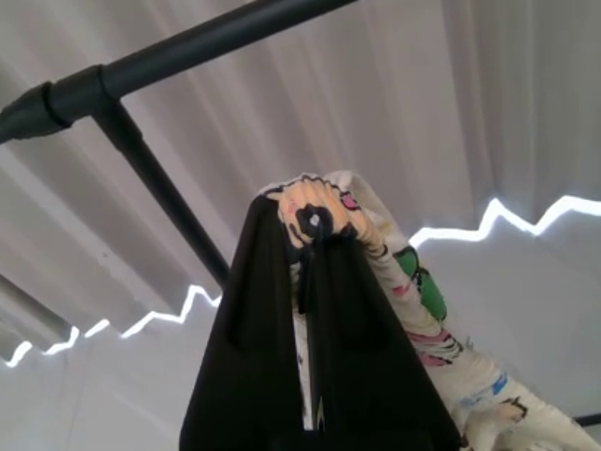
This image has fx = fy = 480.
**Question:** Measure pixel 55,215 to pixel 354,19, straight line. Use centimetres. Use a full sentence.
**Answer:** Measured in 3D, the distance from pixel 55,215 to pixel 354,19 is 82.6 centimetres.

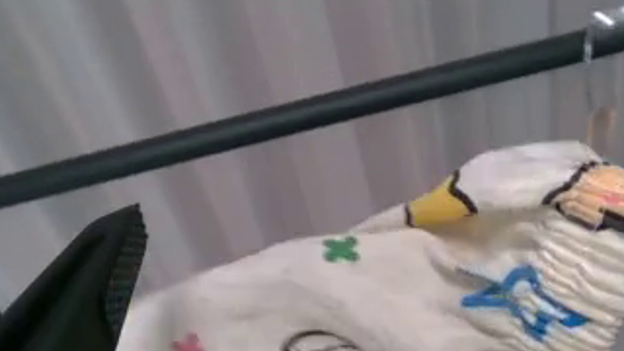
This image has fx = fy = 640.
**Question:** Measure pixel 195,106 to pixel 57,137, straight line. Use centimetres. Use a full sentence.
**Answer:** Measured in 3D, the distance from pixel 195,106 to pixel 57,137 is 23.3 centimetres.

